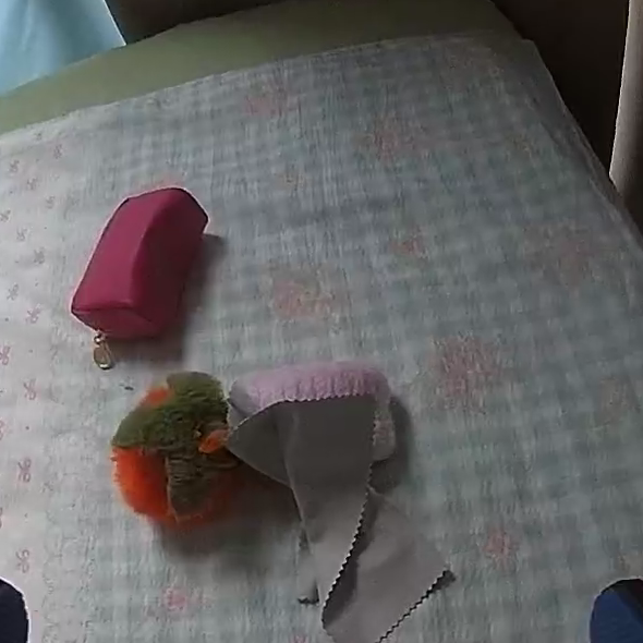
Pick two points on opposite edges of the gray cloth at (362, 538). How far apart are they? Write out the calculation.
Physical size ≈ 12.1 cm
Edges: (289, 401), (404, 616)
Size in pixels = √((404 - 289)² + (616 - 401)²) = 244 px
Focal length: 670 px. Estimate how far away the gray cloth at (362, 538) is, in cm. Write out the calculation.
Distance from the camera = focal length · physical size / size in pixels = 670 · 12.1 / 244 = 33.2 cm
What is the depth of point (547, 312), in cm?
37.3
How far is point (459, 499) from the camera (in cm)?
33.6
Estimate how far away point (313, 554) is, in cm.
33.7
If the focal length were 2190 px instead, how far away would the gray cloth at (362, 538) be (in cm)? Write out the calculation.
Distance from the camera = focal length · physical size / size in pixels = 2190 · 12.1 / 244 = 108.6 cm
